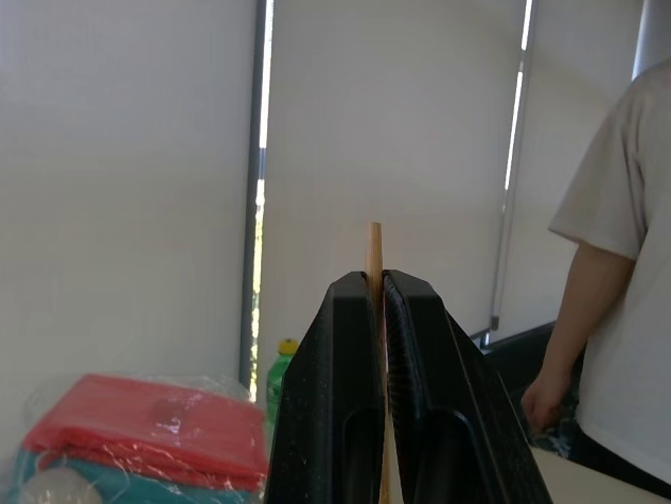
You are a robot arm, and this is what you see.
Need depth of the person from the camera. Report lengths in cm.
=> 72.5 cm.
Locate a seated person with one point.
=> Not found.
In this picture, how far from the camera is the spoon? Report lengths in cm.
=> Not in view.
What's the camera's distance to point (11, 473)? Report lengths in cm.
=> 35.6 cm.
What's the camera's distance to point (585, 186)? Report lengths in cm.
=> 74.3 cm.
